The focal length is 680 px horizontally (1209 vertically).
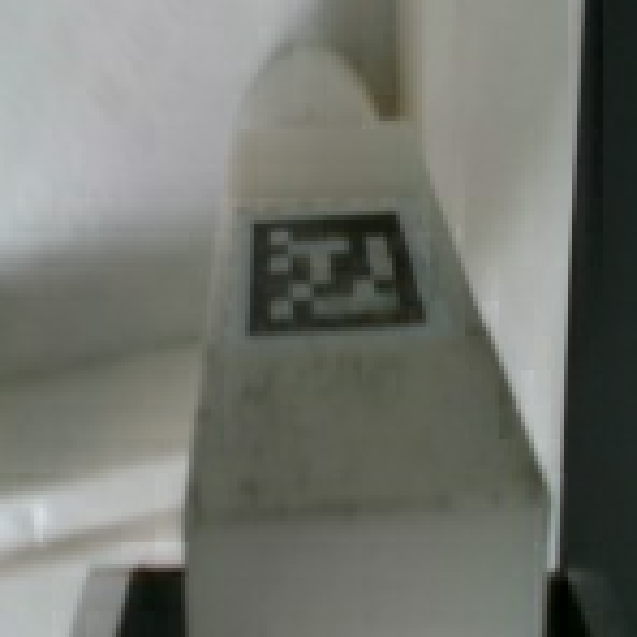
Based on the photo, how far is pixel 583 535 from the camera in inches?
7.13

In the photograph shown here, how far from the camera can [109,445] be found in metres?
0.14

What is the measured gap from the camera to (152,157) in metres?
0.14

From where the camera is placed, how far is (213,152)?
0.471ft

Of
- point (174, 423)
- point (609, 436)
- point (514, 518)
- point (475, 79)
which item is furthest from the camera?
point (609, 436)

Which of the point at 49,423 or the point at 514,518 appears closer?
the point at 514,518

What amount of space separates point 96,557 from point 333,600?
0.09m

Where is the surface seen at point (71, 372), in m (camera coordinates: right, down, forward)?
(-0.056, 0.007, 0.153)

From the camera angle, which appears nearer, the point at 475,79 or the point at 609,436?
the point at 475,79

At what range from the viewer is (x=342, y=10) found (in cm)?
13.8

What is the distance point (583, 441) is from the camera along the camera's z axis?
17.3cm

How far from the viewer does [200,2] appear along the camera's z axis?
5.32 inches

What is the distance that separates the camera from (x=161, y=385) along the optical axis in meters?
0.15

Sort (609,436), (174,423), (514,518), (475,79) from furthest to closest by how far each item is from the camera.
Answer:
(609,436) > (174,423) > (475,79) > (514,518)

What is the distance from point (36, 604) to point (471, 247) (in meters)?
0.10

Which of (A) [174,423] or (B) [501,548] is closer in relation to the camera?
(B) [501,548]

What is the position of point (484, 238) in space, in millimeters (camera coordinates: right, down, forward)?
(30, -8, 124)

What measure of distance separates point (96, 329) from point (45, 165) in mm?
23

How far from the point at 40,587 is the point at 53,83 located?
2.26 inches

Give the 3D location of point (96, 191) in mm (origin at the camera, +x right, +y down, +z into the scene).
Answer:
(-47, -15, 144)

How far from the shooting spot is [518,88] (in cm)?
11.7

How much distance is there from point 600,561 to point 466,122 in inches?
3.88

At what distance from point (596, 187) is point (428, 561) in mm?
112
